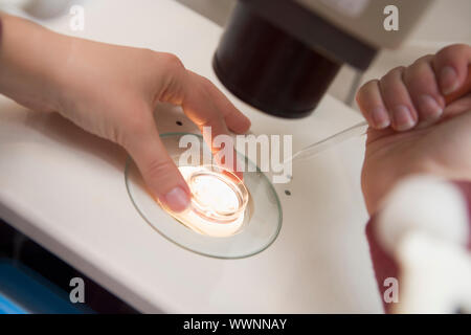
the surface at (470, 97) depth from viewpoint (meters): 0.409
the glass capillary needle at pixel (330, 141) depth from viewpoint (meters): 0.434
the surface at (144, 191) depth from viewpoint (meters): 0.353
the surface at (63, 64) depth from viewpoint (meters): 0.347
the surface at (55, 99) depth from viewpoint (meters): 0.350
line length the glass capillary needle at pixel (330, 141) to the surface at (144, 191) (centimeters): 13.3
